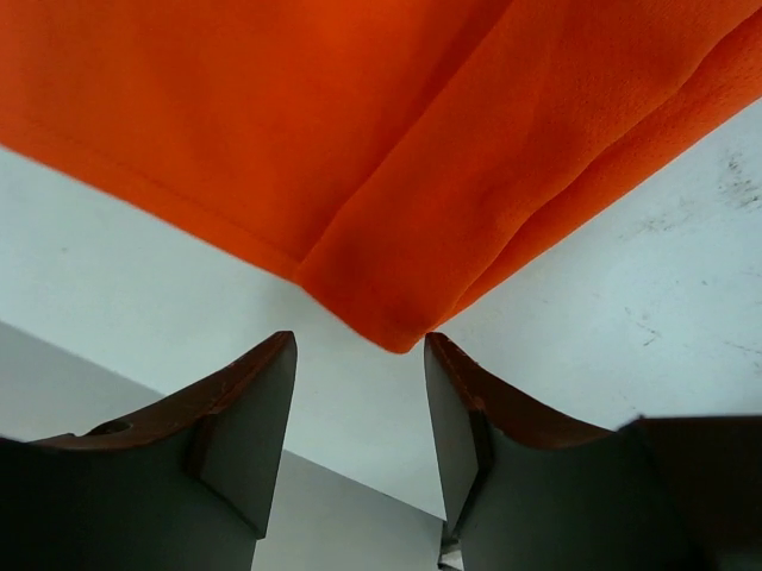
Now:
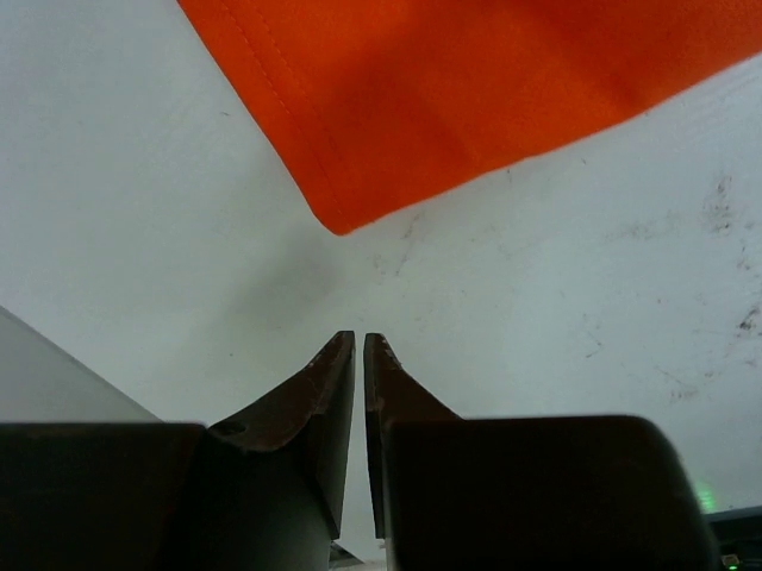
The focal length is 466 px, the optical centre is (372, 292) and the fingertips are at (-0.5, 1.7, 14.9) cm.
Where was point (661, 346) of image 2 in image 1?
[724, 323]
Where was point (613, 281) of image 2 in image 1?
[645, 274]
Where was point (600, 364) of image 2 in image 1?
[662, 349]
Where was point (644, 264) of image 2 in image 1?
[673, 252]
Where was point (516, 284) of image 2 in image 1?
[546, 296]
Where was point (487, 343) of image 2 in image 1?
[537, 349]
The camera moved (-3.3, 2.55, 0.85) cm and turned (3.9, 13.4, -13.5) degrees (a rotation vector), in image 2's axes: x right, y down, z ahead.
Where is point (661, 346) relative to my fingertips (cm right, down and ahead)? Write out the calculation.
Match in image 1: (724, 323)
Lens distortion: small
Corrected for the turn = (724, 323) rotated by (-3.9, -13.4, 13.5) degrees = (562, 409)
Parallax in x = 562 - 661 = -99 px
Pixels from centre = 562 - 372 = 190 px
Depth = (focal length * move right - pixels from centre * move ahead) / parallax = (466 * (-3.3) - 190 * 0.85) / (-99) = (-1537.8 - 161.5) / (-99) = -1699.3 / (-99) = 17.2 cm
Right of the camera = (x - centre x) * depth / focal length = (661 - 372) * 17.2 / 466 = 10.7 cm
Down from the camera = (y - centre y) * depth / focal length = (346 - 292) * 17.2 / 466 = 2.0 cm
From the fingertips = (right, down, depth) - fingertips = (10.7, 2.0, 17.2) - (-0.5, 1.7, 14.9) = (11.2, 0.3, 2.3) cm
Between the fingers? no
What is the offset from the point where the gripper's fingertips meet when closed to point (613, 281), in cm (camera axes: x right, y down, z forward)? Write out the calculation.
Match in image 1: (645, 274)
Lens distortion: small
Corrected for the turn = (645, 274) rotated by (-3.9, -13.4, 13.5) degrees = (509, 352)
Parallax in x = 509 - 613 = -104 px
Pixels from centre = 509 - 372 = 137 px
Depth = (focal length * move right - pixels from centre * move ahead) / parallax = (466 * (-3.3) - 137 * 0.85) / (-104) = (-1537.8 - 116.45) / (-104) = -1654.25 / (-104) = 15.9 cm
Right of the camera = (x - centre x) * depth / focal length = (613 - 372) * 15.9 / 466 = 8.2 cm
Down from the camera = (y - centre y) * depth / focal length = (281 - 292) * 15.9 / 466 = -0.4 cm
From the fingertips = (right, down, depth) - fingertips = (8.2, -0.4, 15.9) - (-0.5, 1.7, 14.9) = (8.7, -2.1, 1.0) cm
Between the fingers? no
